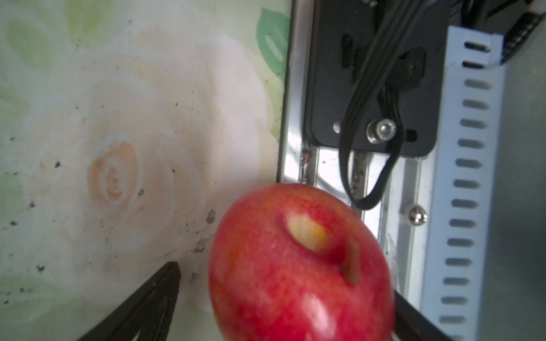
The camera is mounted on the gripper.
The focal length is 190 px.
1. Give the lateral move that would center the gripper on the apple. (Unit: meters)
0.009 metres to the right.
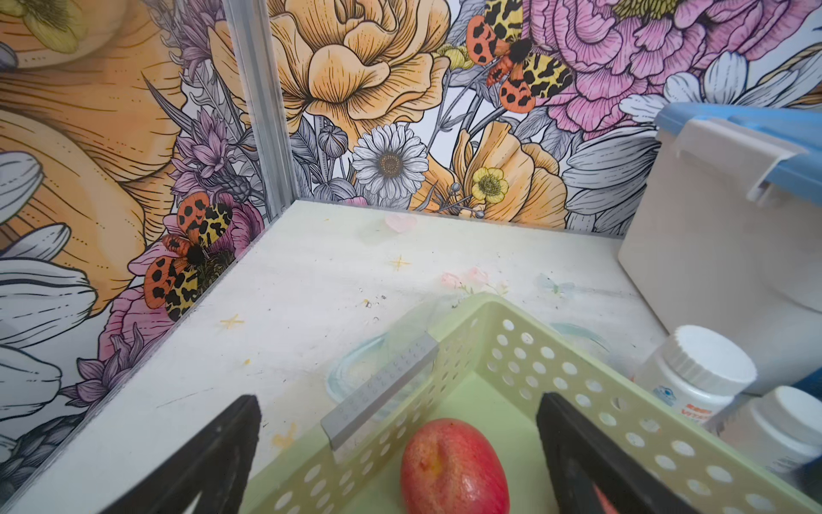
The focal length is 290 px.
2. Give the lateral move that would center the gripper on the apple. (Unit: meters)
0.025 metres to the right.
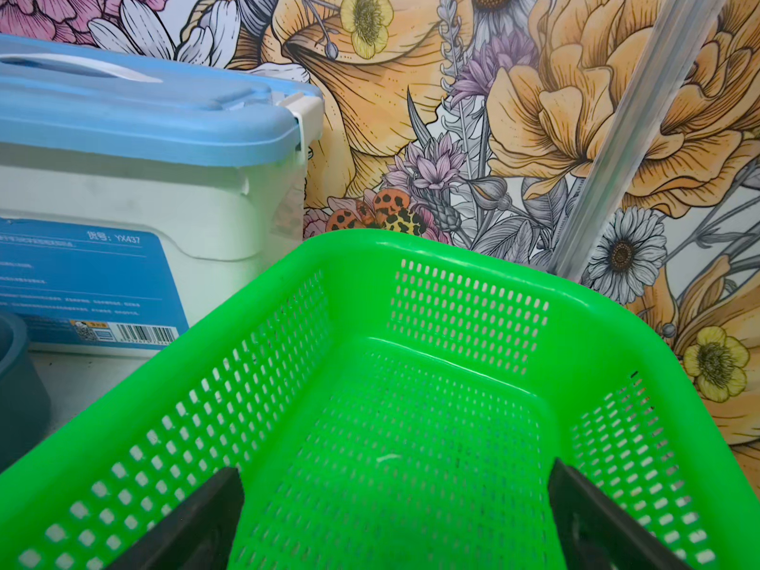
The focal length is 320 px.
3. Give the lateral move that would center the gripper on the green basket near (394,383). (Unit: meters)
0.004 metres to the left.
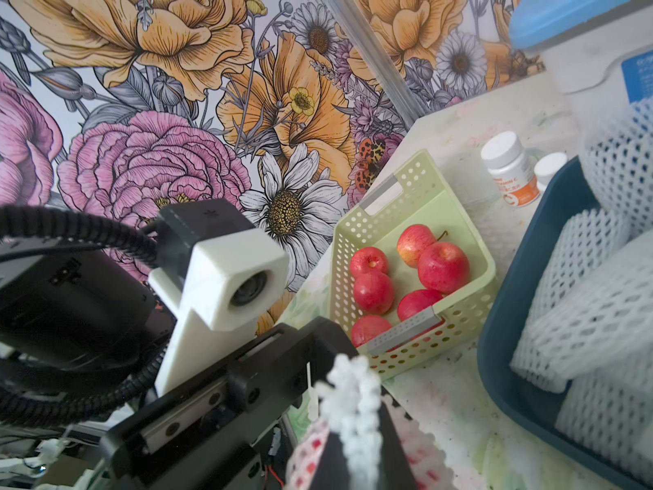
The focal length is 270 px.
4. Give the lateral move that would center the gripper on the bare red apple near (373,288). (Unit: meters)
0.013 metres to the right.
